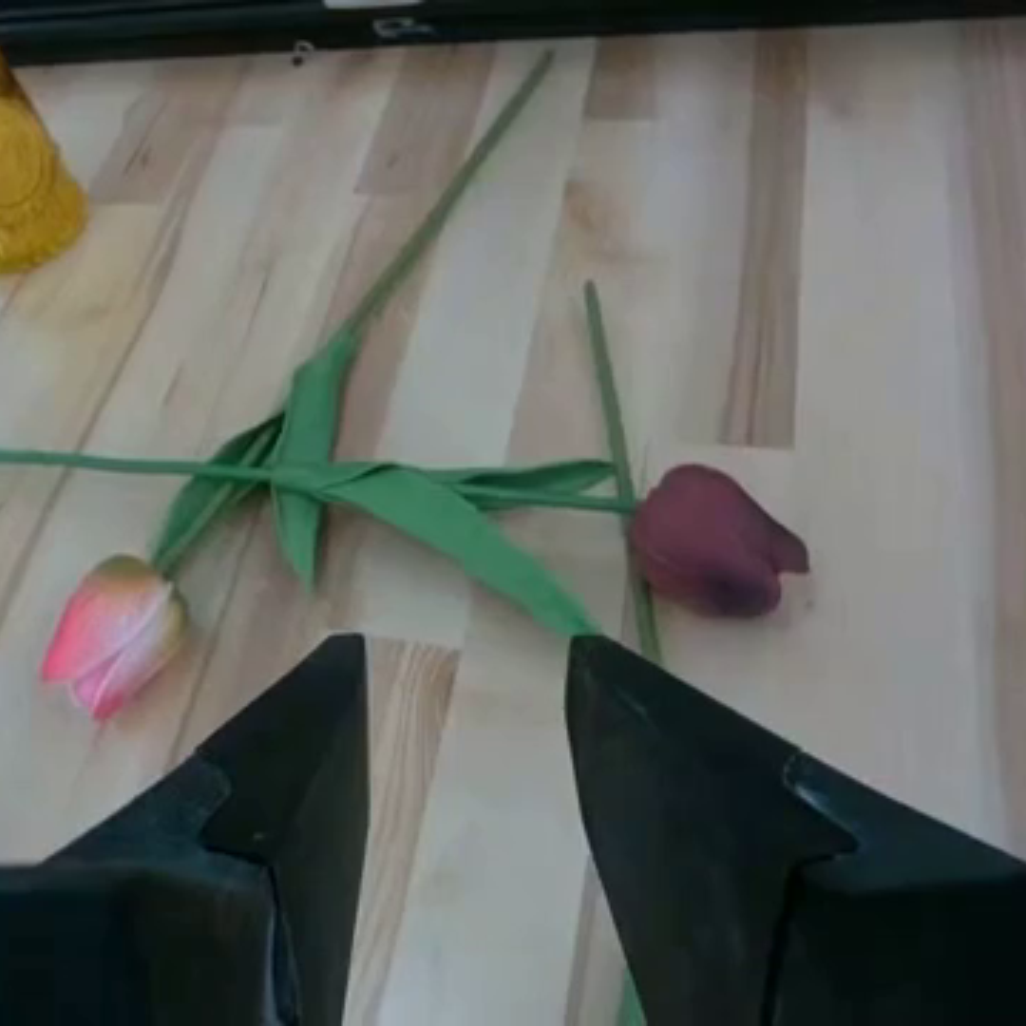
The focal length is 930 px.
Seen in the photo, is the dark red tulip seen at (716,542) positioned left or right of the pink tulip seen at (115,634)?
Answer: Right
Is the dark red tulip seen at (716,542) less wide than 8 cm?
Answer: Yes
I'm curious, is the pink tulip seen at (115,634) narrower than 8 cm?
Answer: Yes
